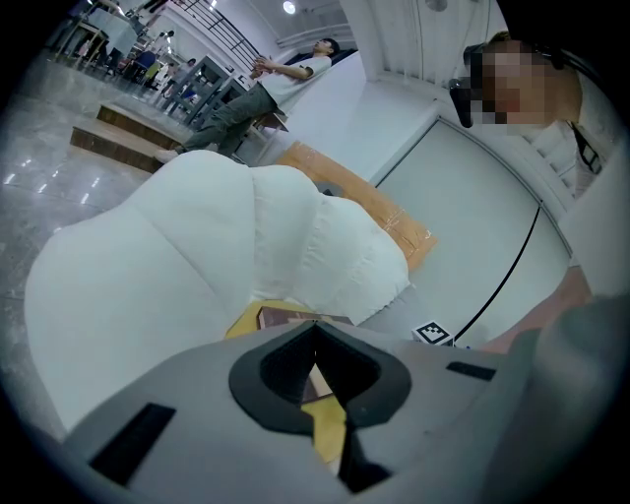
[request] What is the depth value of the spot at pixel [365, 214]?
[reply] 485 mm
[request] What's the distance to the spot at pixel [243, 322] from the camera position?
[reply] 229 mm
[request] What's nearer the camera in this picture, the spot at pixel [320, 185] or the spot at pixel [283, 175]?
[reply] the spot at pixel [283, 175]
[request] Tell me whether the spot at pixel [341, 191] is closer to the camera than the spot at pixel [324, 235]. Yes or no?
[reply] no
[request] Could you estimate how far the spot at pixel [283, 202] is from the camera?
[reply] 307 mm
